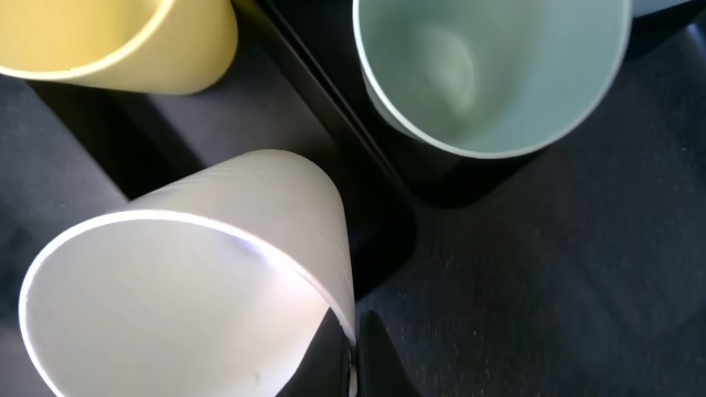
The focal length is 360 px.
How far away from the viewer does the green cup at <484, 66> sit?
17.2 centimetres
How far away from the viewer does the spot at <220, 275> sit?
13.6 centimetres
How far away from the viewer does the spot at <687, 120> sit?
18.8 centimetres
How far away from the viewer does the spot at <274, 151> sit?
17.3 centimetres
How far away from the viewer does the spot at <512, 179> sit?
18.8 centimetres
